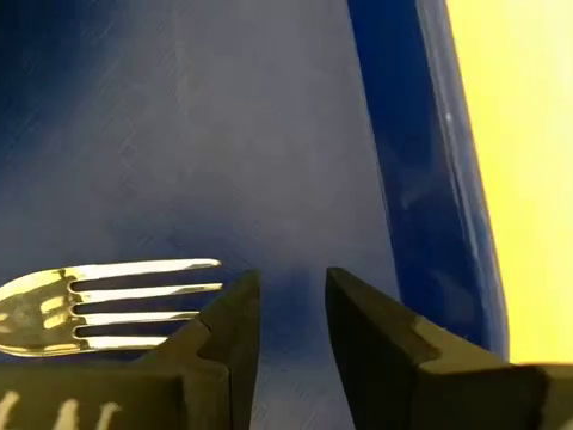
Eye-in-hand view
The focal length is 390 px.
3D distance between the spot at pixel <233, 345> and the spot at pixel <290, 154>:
3.0 inches
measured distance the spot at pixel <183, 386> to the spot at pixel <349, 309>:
2.2 inches
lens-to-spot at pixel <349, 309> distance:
3.3 inches
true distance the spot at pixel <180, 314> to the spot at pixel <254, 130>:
2.4 inches
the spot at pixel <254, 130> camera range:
4.9 inches
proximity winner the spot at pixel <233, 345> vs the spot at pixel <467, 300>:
The spot at pixel <233, 345>
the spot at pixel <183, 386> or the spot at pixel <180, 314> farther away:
The spot at pixel <180, 314>
